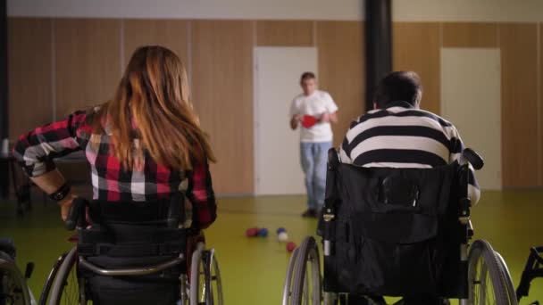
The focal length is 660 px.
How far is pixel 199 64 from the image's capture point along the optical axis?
8523 millimetres

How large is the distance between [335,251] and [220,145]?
261 inches

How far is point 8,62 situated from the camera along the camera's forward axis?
8.20 meters

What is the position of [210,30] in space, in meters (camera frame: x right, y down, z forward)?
(-0.79, -1.58, 8.52)

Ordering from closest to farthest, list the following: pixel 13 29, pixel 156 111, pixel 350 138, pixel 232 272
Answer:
pixel 156 111, pixel 350 138, pixel 232 272, pixel 13 29

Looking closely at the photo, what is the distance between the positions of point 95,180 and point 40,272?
95.4 inches

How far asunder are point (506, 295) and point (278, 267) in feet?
8.32

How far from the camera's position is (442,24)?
8984 mm

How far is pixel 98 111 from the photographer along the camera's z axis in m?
1.92

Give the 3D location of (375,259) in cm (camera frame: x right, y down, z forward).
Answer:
(32, 33, 203)

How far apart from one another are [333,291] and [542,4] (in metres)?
8.33

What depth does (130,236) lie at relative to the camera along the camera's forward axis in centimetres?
185

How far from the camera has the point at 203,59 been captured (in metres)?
8.52

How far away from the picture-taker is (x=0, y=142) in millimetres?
8031

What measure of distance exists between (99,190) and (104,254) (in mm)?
191

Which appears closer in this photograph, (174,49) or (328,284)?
(328,284)

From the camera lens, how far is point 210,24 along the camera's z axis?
336 inches

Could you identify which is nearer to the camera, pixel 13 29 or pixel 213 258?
pixel 213 258

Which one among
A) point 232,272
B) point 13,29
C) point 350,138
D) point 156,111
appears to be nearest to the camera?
point 156,111

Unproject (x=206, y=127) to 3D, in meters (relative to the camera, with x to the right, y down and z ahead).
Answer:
(-0.85, -0.32, 8.59)

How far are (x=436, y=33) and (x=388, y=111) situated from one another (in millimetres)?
7193

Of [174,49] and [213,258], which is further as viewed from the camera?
[174,49]

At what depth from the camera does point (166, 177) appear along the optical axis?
1.90m
